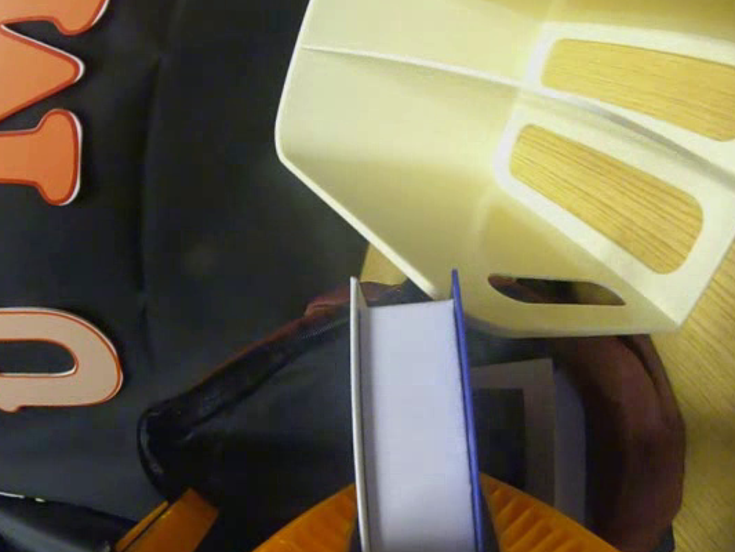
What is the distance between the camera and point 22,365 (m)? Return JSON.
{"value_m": 0.452}
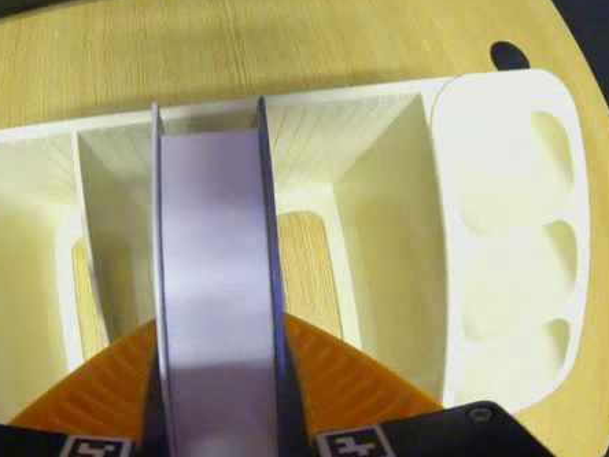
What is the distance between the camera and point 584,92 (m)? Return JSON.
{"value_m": 0.469}
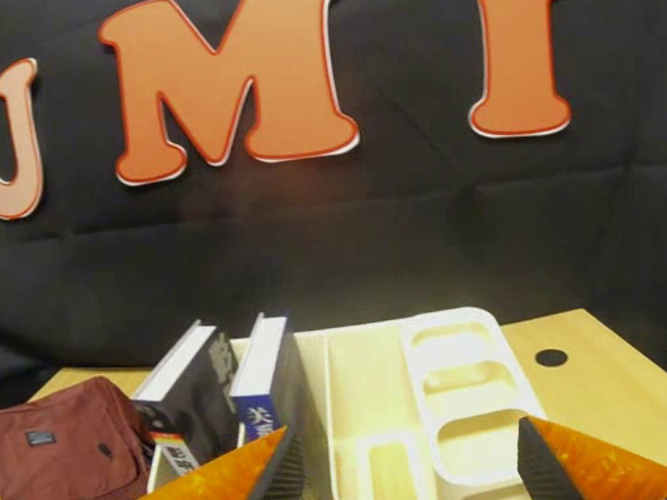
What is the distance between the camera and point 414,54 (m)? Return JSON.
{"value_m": 0.512}
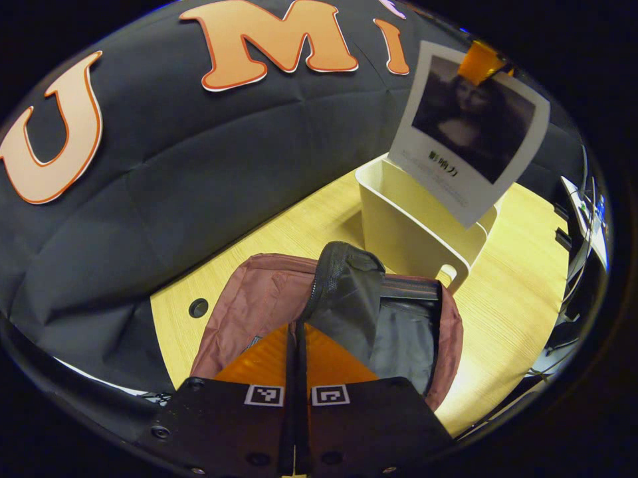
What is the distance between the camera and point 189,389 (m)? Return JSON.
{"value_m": 0.050}
